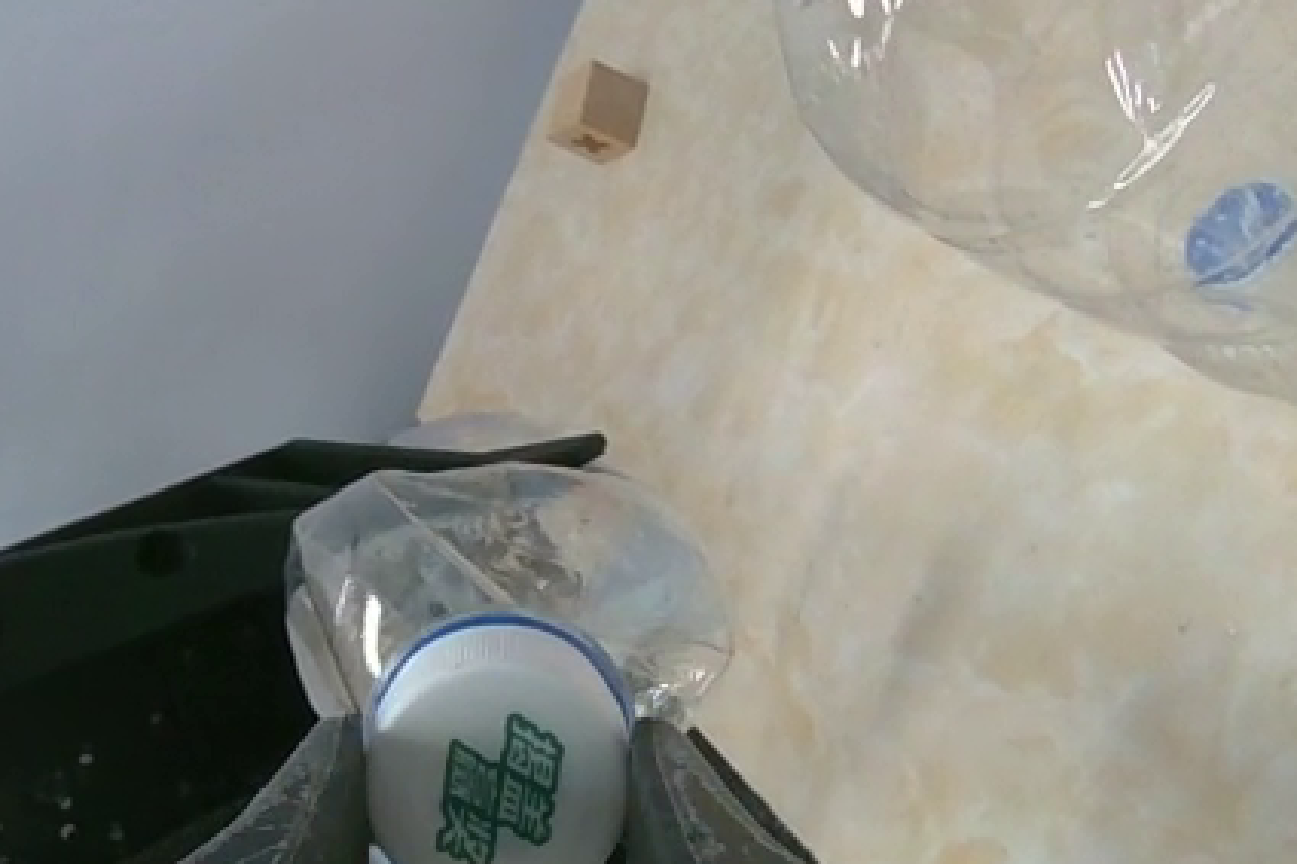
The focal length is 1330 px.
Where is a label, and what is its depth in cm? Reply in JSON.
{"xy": [502, 792], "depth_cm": 13.3}
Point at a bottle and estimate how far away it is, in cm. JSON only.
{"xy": [1158, 59], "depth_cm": 14.5}
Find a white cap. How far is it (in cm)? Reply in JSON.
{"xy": [502, 709], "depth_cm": 13.3}
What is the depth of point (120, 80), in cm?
67.1
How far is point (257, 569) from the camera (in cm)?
22.9
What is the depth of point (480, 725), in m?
0.133
